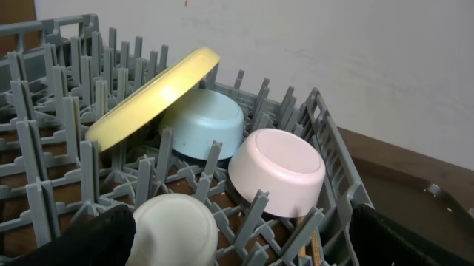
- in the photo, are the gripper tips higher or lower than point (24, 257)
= higher
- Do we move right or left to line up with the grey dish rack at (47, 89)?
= left
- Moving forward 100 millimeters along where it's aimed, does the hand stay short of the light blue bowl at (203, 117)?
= yes
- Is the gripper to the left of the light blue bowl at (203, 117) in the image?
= no
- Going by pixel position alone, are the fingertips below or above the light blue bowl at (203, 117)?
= below
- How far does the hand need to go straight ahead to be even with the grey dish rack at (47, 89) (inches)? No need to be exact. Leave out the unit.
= 12
